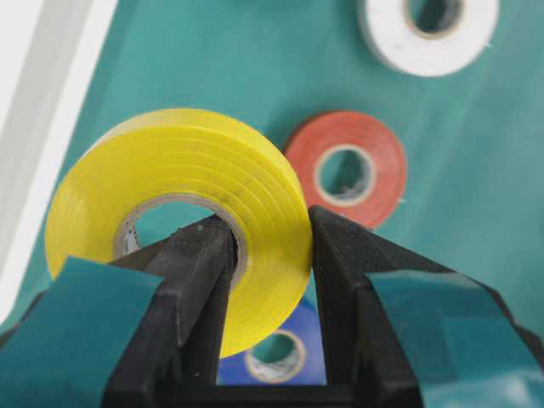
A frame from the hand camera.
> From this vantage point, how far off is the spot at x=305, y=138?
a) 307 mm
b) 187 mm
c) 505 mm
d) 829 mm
a
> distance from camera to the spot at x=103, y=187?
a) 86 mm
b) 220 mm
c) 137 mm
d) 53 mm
c
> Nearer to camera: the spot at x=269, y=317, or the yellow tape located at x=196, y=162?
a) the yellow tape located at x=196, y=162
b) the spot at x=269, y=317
a
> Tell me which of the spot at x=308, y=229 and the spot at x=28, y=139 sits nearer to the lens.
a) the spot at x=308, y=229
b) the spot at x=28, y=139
a
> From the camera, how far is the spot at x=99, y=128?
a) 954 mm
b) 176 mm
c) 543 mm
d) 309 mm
d
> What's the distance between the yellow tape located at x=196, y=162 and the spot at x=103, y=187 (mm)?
25 mm
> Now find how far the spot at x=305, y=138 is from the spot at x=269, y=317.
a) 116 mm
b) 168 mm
b
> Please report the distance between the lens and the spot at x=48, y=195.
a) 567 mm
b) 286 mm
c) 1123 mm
b
